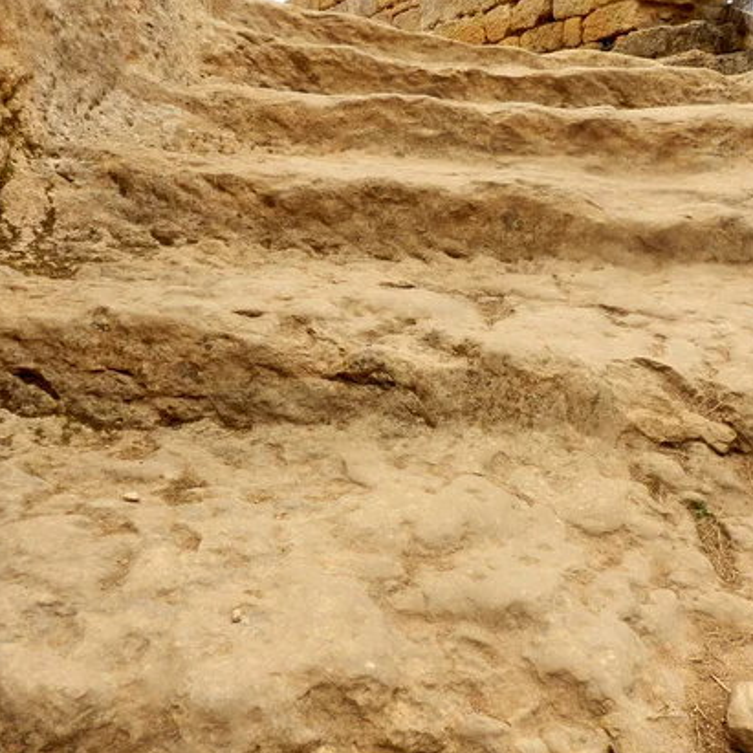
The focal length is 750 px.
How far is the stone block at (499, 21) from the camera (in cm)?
780.9
